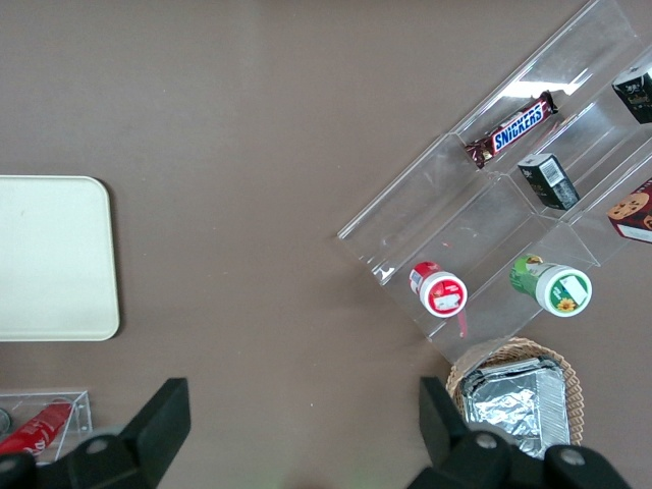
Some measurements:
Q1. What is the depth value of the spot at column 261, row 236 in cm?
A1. ~62.0 cm

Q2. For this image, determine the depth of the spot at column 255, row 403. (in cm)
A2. ~66.6 cm

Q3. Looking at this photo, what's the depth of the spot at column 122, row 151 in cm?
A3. ~59.8 cm

